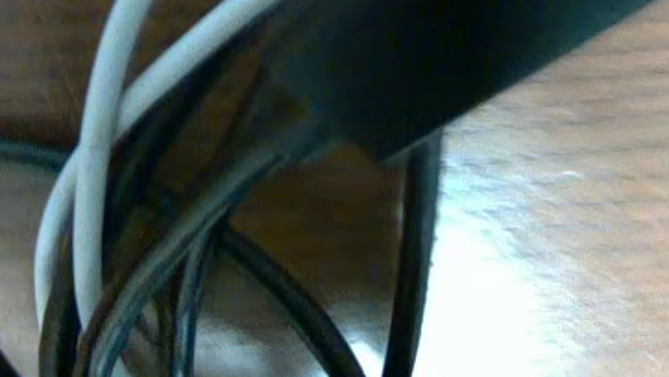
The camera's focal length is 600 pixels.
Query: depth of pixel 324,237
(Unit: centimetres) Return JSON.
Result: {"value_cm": 8.9}
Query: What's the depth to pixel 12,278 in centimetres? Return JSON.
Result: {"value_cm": 8.6}
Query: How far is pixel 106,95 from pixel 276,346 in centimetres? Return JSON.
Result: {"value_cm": 4.7}
